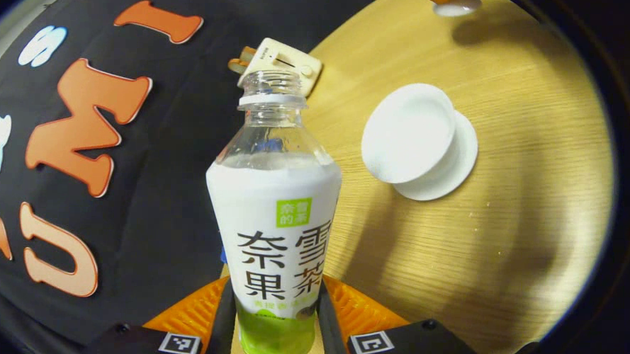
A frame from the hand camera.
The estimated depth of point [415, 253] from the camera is 161 millimeters.
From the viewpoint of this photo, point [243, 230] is 79 millimeters away.
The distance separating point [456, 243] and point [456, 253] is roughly 8 millimeters.
